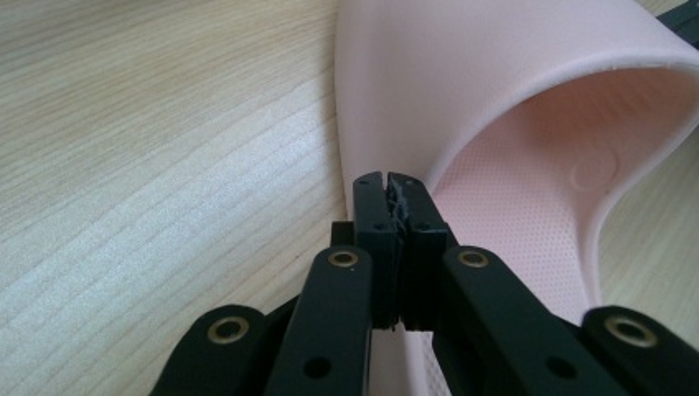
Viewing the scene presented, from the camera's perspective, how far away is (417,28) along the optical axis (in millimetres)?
104

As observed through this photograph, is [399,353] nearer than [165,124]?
Yes

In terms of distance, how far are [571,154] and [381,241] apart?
11.5 centimetres

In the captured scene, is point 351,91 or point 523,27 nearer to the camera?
point 523,27

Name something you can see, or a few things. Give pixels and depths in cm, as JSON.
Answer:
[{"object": "slipper", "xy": [460, 75], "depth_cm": 9.2}]

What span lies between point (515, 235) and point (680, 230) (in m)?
0.12

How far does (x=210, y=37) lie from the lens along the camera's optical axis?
0.14 m

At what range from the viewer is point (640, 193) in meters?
0.20

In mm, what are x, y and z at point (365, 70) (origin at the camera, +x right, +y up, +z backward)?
(5, 45, -127)

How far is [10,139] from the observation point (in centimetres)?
11.3

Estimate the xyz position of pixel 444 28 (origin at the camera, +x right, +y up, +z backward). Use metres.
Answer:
(0.027, 0.048, -0.101)

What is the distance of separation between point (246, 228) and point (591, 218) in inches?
5.71

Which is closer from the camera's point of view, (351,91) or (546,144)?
(351,91)

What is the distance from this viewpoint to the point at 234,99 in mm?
139

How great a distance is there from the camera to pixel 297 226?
0.13 meters

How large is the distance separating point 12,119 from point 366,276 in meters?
0.13

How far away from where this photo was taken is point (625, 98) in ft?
0.38

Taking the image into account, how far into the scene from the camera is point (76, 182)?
0.12 metres
